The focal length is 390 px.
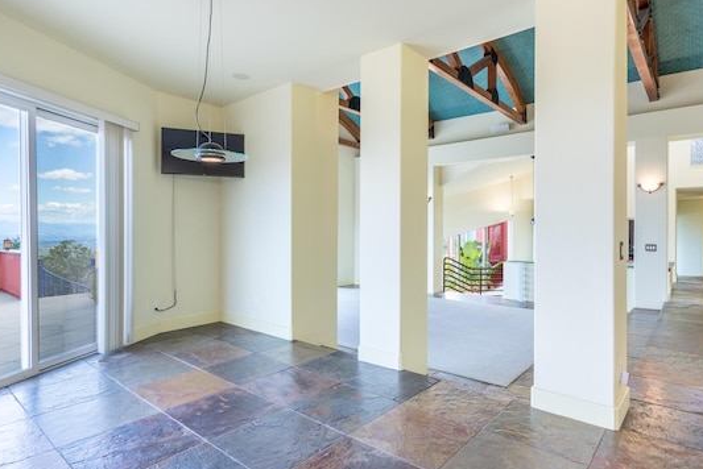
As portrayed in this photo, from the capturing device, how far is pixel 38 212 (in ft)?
11.7

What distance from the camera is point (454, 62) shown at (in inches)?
219

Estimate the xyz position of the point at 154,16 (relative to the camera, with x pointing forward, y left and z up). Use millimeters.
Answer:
(3108, 1532, 1706)

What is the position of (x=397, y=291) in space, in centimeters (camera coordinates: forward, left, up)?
(352, -42, -51)

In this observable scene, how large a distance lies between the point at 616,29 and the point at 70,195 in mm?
4733

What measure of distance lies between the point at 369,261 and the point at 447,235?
8879mm

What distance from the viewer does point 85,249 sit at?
162 inches

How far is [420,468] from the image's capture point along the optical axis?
2.10 meters

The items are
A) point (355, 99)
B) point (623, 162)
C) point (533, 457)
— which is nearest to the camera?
point (533, 457)

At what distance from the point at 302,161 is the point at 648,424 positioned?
386cm

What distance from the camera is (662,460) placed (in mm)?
2138

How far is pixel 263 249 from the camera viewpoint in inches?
189

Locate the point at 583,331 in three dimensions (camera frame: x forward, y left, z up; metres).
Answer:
(2.55, -1.53, -0.64)

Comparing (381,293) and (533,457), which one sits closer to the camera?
(533,457)

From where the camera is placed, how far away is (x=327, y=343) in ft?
16.1

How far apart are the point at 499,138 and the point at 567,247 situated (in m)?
5.60

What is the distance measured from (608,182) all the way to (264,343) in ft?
11.9

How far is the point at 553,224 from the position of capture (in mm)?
2669

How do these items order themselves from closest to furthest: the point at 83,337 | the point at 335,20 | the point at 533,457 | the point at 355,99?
the point at 533,457, the point at 335,20, the point at 83,337, the point at 355,99

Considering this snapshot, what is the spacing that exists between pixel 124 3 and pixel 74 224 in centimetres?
220

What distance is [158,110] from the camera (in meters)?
4.85

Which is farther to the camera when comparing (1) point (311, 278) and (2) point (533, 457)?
(1) point (311, 278)

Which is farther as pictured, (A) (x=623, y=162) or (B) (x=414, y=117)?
(B) (x=414, y=117)
